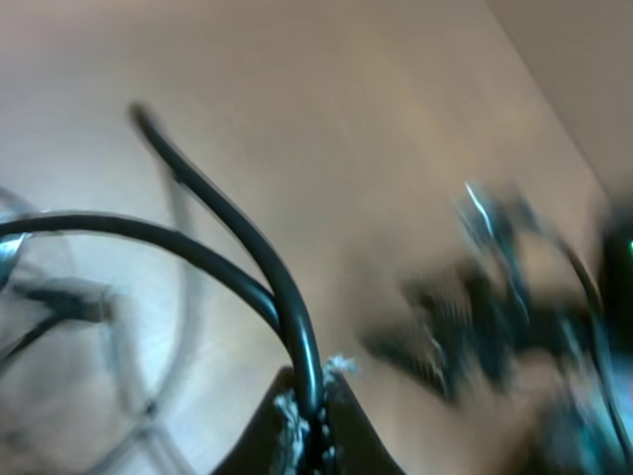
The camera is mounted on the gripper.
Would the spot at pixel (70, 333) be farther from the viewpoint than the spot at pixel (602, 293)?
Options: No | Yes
Yes
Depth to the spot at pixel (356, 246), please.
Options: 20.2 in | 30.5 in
20.2 in
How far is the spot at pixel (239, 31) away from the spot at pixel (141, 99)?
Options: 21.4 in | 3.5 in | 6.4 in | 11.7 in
6.4 in
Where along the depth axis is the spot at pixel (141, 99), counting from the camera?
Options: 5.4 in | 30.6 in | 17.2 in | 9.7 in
17.2 in
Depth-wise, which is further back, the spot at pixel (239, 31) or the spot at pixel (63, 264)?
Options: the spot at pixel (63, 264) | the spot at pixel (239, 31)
the spot at pixel (239, 31)
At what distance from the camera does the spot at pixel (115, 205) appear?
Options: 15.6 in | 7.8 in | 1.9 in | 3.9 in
15.6 in
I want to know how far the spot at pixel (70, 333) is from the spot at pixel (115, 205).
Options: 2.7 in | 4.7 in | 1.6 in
4.7 in
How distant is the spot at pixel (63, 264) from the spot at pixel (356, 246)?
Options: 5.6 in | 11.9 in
11.9 in
